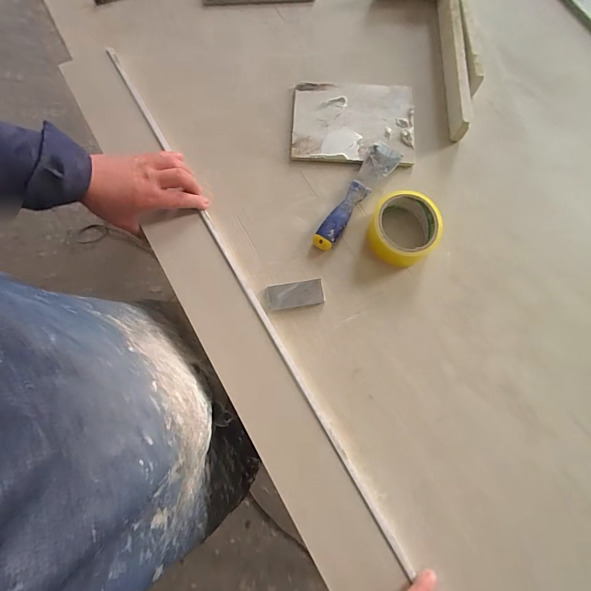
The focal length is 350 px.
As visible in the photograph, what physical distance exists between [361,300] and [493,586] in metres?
0.375

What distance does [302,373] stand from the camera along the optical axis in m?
0.465

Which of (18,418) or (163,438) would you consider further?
(163,438)

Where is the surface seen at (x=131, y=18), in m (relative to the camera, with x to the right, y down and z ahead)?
(-0.295, -0.498, 0.632)

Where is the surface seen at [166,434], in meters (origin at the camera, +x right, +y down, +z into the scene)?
(-0.116, 0.125, 0.316)

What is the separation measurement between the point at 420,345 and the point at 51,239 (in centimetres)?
161.5

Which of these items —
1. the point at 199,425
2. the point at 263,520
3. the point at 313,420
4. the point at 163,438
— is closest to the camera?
the point at 163,438

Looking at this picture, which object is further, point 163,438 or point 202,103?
point 202,103

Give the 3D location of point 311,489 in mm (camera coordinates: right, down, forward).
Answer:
(19, 230, 417)

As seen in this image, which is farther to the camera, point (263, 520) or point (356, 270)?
point (263, 520)

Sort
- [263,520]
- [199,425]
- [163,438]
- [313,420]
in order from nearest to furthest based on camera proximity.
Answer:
[163,438]
[199,425]
[313,420]
[263,520]

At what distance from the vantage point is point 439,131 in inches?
21.61

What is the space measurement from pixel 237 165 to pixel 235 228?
10.7 centimetres

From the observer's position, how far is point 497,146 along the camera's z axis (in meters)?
0.549

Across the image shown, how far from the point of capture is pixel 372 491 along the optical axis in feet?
1.407

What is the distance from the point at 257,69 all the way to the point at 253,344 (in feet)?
1.494

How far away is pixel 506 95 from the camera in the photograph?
0.564 meters

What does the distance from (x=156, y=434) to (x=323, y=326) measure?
0.832ft

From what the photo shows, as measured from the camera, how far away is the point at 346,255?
0.509 meters

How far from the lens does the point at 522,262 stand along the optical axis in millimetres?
508

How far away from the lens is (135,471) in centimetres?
26.7

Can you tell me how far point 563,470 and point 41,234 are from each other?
1.823 m

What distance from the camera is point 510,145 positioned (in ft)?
1.801
